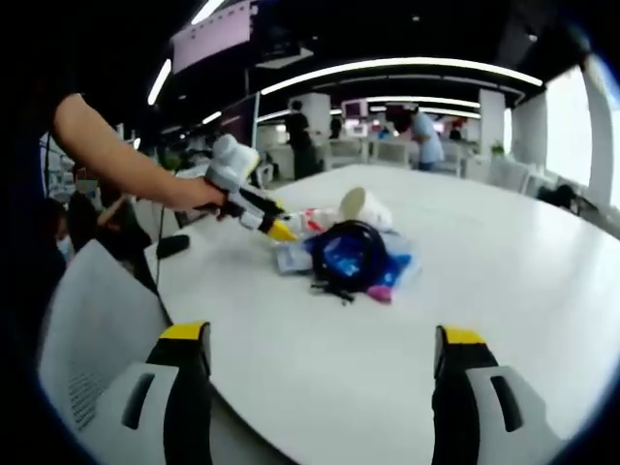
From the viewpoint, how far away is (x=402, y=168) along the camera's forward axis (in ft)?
7.74

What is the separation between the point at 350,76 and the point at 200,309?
5.82 metres

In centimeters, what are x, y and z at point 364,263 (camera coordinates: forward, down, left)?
(28.0, 3.9, -6.4)

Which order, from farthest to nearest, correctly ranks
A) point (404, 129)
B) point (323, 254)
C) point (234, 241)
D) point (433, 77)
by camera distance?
point (433, 77) → point (404, 129) → point (234, 241) → point (323, 254)

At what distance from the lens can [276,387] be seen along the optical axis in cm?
15.4

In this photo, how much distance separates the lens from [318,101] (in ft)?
15.27

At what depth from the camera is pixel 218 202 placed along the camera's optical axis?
0.29 metres

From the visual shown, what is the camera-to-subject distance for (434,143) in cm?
210.9

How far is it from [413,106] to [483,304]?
3.37 metres

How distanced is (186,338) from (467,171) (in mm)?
3248

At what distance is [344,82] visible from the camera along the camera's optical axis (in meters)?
4.42

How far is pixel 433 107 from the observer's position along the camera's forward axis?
13.188ft

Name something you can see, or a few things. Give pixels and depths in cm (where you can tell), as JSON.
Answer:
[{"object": "table", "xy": [505, 280]}, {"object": "cup", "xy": [354, 208], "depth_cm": 33.3}]

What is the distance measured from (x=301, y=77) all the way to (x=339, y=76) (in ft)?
3.90

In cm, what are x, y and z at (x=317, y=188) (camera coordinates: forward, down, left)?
(75.5, -17.8, 0.6)

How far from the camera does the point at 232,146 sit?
251 millimetres

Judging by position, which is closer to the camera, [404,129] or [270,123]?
[404,129]

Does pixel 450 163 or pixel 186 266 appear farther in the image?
pixel 450 163
